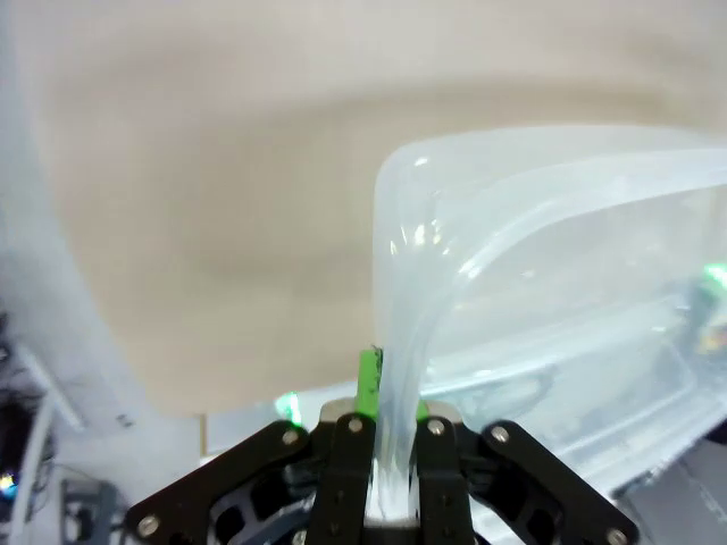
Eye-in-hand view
When you look at this picture and think about how far things are from the camera, which would you say is nearer, the spot at pixel <176, 435> or the spot at pixel <57, 401>?
The spot at pixel <57, 401>.
What's the camera's distance to the spot at pixel <499, 103>?
23.0 cm.
What depth would a depth sensor at the camera report for the spot at pixel <198, 408>?
30.6 cm.
Distance from camera: which is greater, the spot at pixel <356, 148> or the spot at pixel <359, 291>?
The spot at pixel <359, 291>.
is the spot at pixel <178, 441> closer than 70 cm to the camera
Reply YES or NO.
NO.
